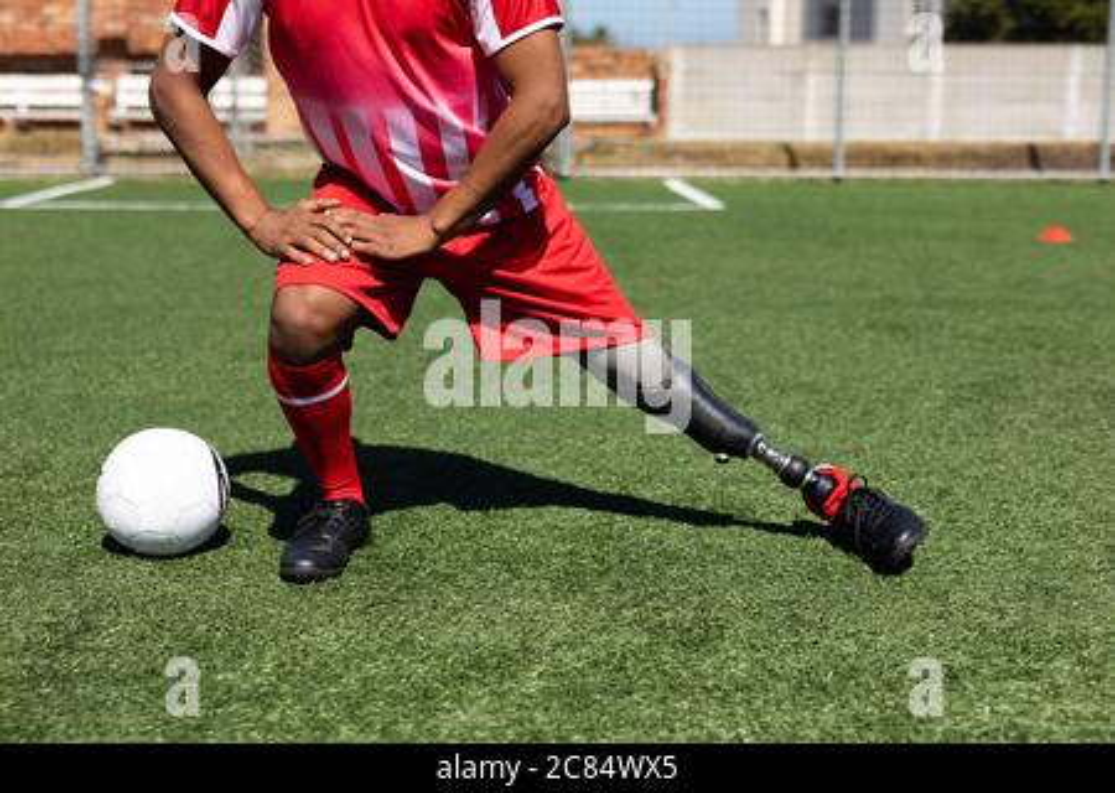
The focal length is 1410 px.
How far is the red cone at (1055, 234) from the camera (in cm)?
1021.5
